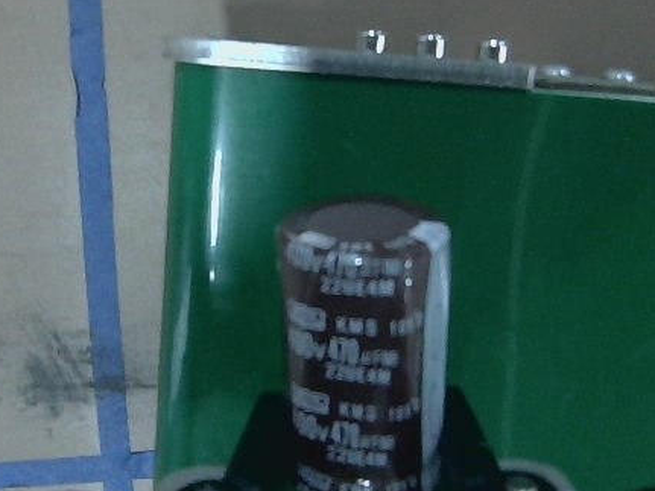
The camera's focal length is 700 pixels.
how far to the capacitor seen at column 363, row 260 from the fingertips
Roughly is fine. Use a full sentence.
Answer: The capacitor is located 0.06 m from the end effector's fingertips.
